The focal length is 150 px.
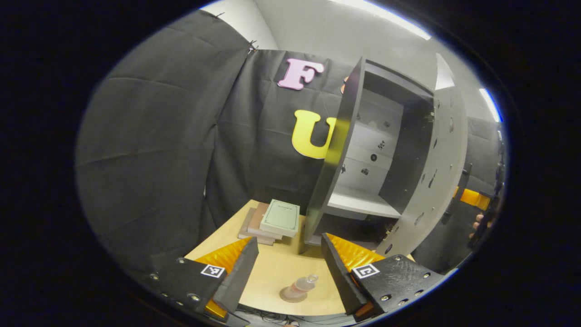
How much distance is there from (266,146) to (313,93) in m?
0.549

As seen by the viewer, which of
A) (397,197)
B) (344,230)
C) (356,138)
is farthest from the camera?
(356,138)

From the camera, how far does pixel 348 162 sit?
2.431 ft

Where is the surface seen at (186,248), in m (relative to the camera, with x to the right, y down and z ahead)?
(-0.799, 0.729, 0.728)

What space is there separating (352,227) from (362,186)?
268 mm

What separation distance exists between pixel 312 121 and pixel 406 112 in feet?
2.010

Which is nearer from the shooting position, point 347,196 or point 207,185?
point 347,196

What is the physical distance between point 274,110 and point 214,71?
0.554 meters

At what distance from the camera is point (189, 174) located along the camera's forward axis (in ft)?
2.477

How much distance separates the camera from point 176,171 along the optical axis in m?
0.665

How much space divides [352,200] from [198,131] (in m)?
0.952

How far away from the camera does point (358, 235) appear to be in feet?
1.961

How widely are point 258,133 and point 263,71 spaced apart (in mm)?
580

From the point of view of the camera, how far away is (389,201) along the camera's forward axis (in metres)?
0.592

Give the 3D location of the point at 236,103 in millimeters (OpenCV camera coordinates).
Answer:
(-372, -490, 877)

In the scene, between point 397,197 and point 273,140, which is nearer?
point 397,197

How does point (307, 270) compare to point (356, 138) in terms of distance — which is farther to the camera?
point (356, 138)

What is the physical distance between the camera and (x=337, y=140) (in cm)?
56.0

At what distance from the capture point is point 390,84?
0.417 metres

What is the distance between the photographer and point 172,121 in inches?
22.30

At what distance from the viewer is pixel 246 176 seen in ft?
3.211

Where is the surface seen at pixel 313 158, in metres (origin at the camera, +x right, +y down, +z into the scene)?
(0.153, -0.051, 0.908)

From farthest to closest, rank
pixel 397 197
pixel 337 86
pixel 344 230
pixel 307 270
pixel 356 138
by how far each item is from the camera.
pixel 337 86, pixel 356 138, pixel 344 230, pixel 397 197, pixel 307 270
